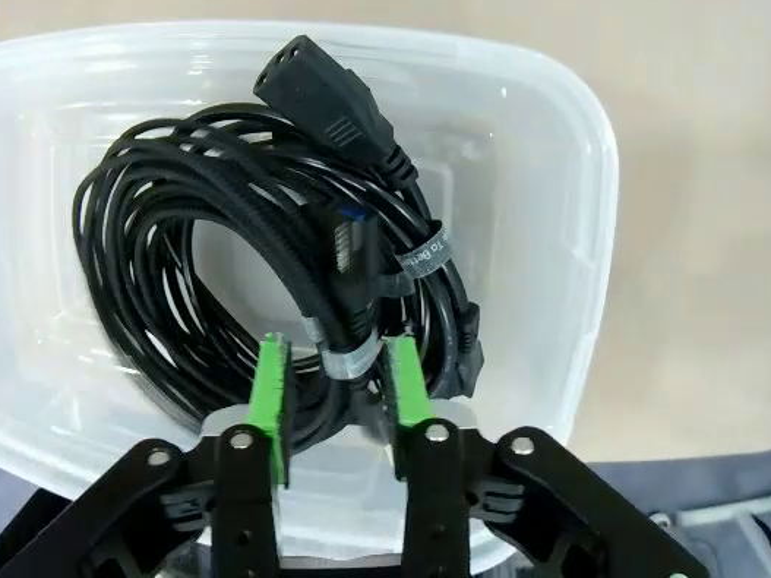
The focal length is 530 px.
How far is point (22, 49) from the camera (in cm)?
18.1
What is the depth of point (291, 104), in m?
0.152
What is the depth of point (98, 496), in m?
0.084
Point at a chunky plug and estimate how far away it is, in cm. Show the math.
Pixel: (329, 111)
Edges: (315, 141), (361, 81)
Apparent size = √((361 − 315)² + (141 − 81)²) = 76 px
Actual size ≈ 2.3 cm
Depth = focal length × actual size / apparent size = 530 × 2.3 / 76 = 16.0 cm
